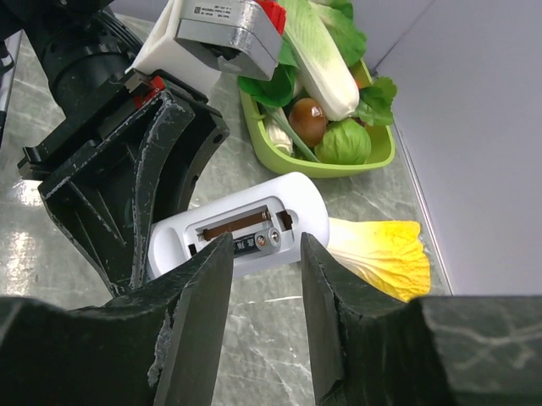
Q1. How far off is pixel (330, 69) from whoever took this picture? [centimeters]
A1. Roughly 52.2cm.

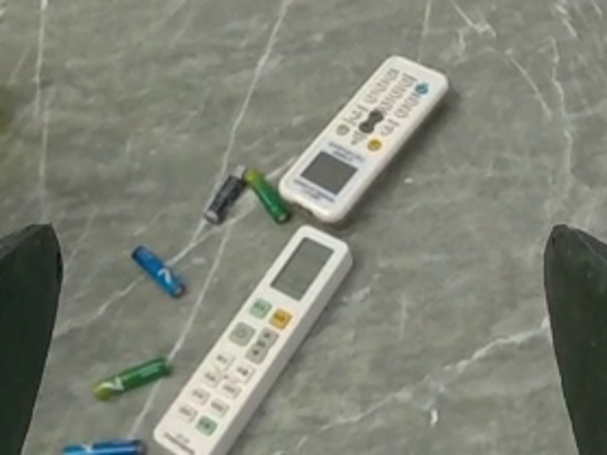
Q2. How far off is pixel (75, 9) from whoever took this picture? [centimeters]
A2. Roughly 70.1cm.

